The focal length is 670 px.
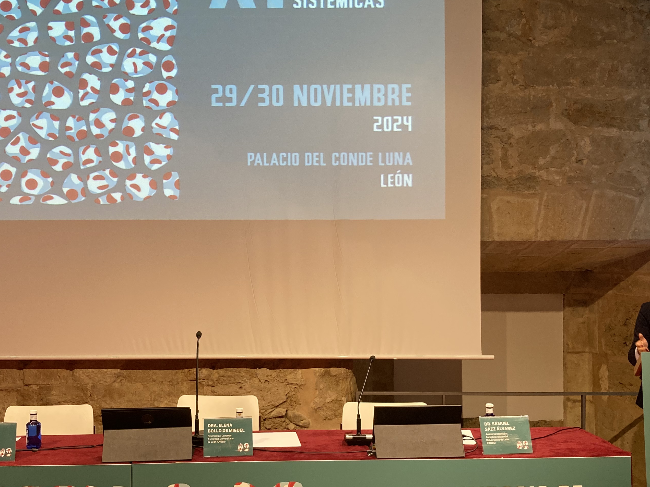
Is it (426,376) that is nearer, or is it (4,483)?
(4,483)

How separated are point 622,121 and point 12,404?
4.10 metres

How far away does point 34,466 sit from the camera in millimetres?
2083

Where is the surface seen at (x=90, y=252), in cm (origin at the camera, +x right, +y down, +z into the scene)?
(-135, 5, 378)

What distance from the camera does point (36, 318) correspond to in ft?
12.4

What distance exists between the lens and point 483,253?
461 cm

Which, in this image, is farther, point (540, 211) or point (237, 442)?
point (540, 211)

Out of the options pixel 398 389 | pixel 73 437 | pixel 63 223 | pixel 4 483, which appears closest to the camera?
pixel 4 483

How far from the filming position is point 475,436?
264 centimetres

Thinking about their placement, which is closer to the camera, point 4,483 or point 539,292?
point 4,483

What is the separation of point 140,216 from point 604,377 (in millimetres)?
3501

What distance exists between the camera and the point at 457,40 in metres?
4.01

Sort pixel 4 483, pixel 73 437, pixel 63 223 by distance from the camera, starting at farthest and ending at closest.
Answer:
1. pixel 63 223
2. pixel 73 437
3. pixel 4 483

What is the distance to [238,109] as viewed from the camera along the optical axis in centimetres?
387

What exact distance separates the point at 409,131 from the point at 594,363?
253 cm

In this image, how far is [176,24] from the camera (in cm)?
384

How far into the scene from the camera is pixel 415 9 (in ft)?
13.0

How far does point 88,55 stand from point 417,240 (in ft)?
7.12

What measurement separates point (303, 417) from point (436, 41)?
237cm

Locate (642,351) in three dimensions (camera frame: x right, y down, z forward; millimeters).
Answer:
(1308, 449, 2856)

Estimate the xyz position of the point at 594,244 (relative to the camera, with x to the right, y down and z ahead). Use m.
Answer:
(1.68, 0.00, 4.31)

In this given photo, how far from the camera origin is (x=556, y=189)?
13.8 feet

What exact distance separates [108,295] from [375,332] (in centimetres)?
156
